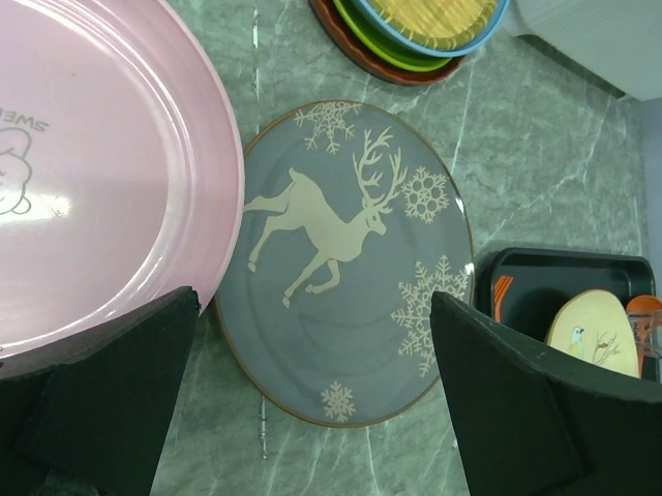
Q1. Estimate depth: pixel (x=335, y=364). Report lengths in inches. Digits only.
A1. 10.5

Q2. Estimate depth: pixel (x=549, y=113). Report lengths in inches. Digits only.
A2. 17.6

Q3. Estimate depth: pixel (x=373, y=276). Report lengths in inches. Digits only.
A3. 11.4

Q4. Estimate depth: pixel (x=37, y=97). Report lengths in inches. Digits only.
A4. 6.7

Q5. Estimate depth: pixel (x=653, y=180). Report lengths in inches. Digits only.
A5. 23.0

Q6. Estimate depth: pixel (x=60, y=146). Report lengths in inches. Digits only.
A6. 6.8

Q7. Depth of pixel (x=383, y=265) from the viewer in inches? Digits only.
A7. 11.6

